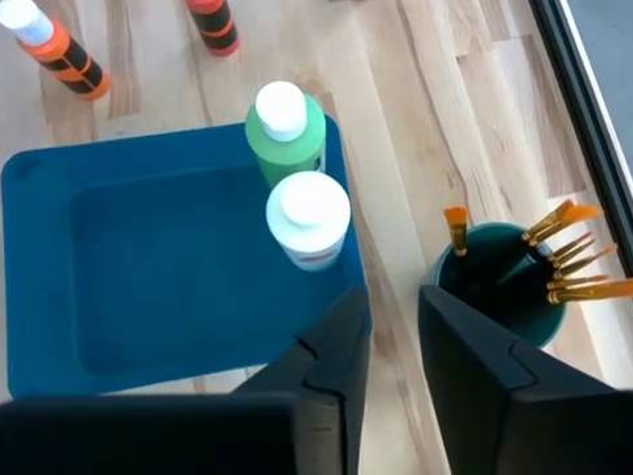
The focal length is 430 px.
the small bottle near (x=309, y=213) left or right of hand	left
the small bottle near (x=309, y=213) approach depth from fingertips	120 mm
